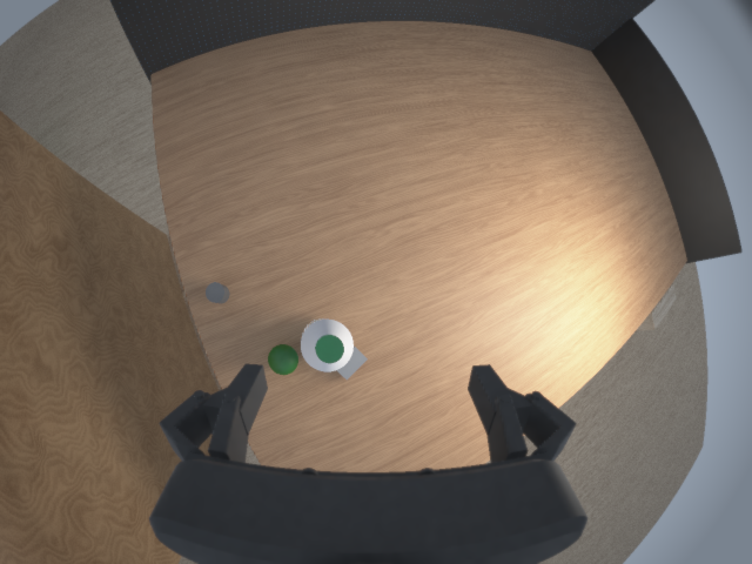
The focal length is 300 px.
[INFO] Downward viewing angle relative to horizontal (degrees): 75°
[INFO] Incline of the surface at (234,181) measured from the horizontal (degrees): 0°
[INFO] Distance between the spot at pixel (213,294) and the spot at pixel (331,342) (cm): 19.2 cm
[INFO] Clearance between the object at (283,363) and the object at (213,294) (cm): 9.6 cm
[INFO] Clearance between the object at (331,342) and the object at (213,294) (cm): 12.0 cm
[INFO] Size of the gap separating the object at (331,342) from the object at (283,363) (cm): 1.0 cm
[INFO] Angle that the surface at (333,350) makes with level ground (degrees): 0°
